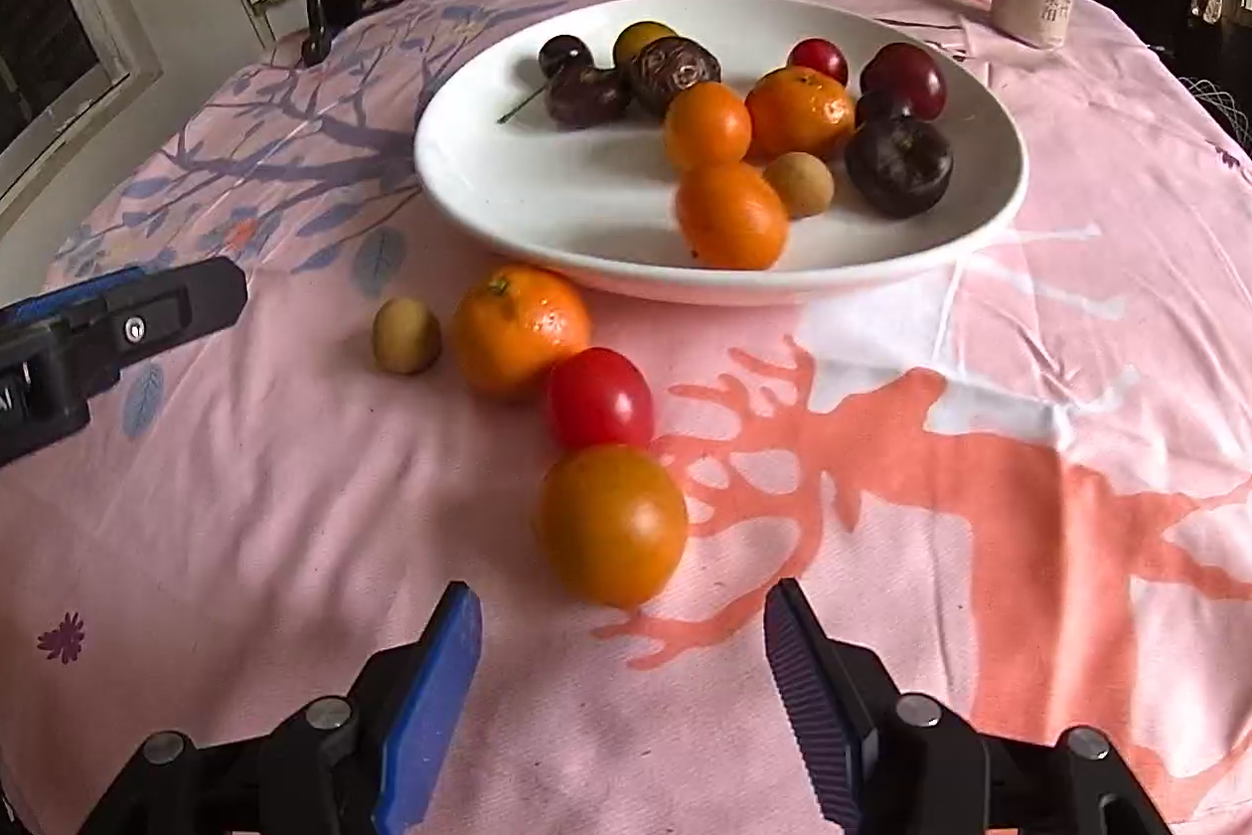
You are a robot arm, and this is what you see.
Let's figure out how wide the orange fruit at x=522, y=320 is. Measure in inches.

1.6 inches

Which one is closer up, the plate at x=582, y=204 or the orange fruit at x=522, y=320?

The orange fruit

